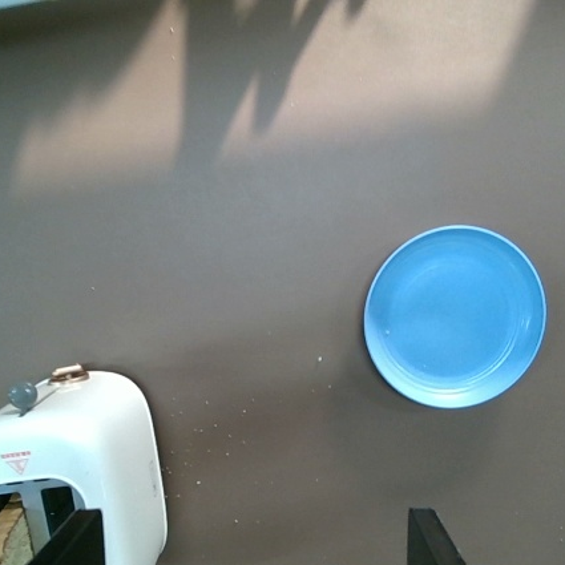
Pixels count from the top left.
**Question:** If someone looks at a mirrored copy of this photo, which side, right or left, should they search for the white toaster?
**Answer:** right

**Question:** Which way should the white toaster slide to reach the nearer side edge of the photo, left or right?
**Answer:** left

